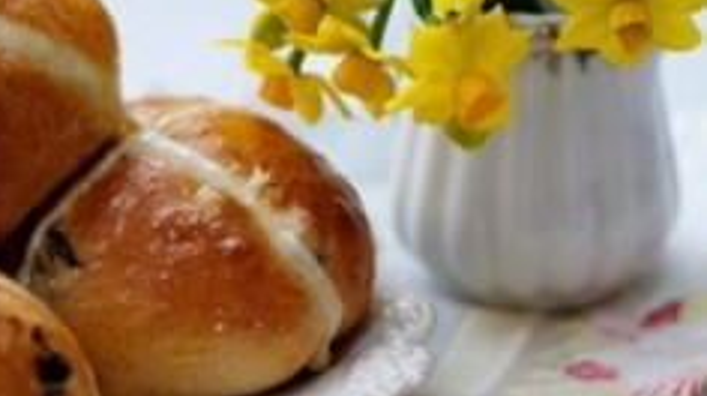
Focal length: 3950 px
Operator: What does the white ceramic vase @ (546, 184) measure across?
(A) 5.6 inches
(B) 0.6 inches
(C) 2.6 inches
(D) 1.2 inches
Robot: C
